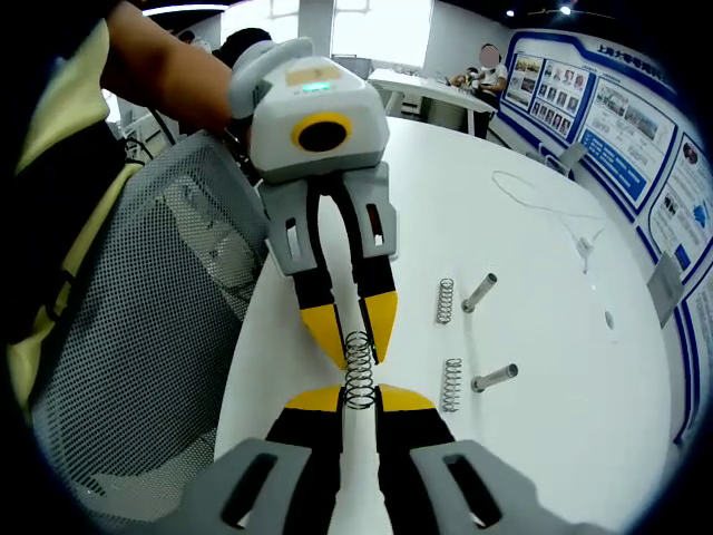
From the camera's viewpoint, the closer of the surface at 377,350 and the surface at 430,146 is the surface at 377,350.
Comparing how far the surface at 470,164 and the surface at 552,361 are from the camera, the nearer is the surface at 552,361.
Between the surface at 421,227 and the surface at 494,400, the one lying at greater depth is the surface at 421,227.
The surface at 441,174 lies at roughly 425 millimeters from the camera.
